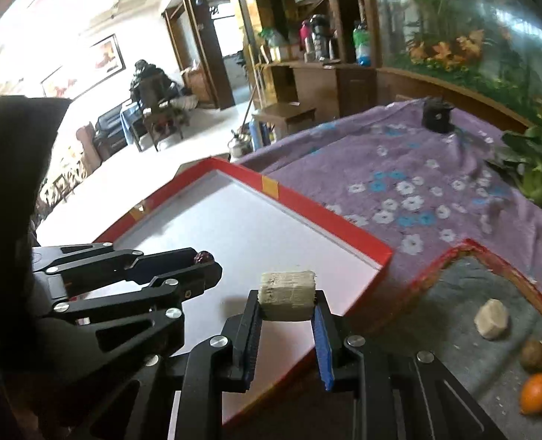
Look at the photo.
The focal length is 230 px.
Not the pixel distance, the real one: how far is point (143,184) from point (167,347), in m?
I get 2.399m.

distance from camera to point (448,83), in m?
It's about 0.739m away.

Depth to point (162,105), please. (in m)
I'd say 2.380m.

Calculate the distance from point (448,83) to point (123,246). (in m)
Estimated: 1.381m.

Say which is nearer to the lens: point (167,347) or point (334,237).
Looks like point (167,347).

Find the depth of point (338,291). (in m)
Its depth is about 0.162m.

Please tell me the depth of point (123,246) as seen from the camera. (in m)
About 0.228m.

